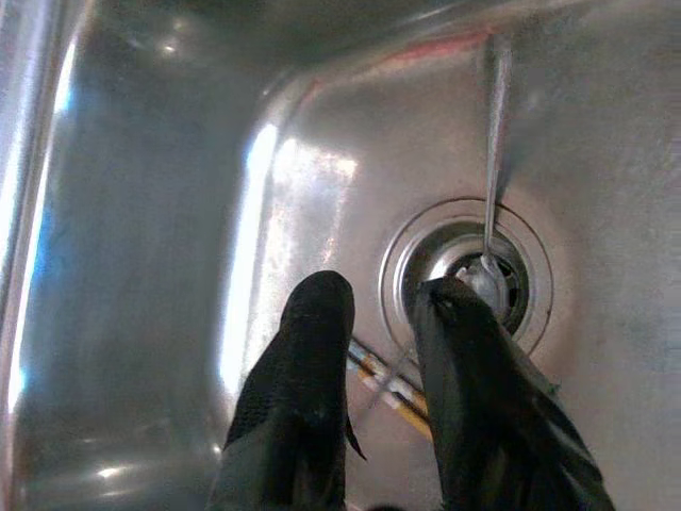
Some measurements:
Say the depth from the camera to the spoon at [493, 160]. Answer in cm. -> The depth is 24.0 centimetres.
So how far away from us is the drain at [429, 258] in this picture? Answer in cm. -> The depth is 26.7 centimetres.
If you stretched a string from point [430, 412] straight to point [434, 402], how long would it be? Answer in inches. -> About 0.2 inches, straight-line.
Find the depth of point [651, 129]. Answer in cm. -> Depth: 19.5 centimetres.
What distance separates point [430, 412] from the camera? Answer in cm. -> It's about 8.3 centimetres away.
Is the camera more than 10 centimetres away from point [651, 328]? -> Yep.
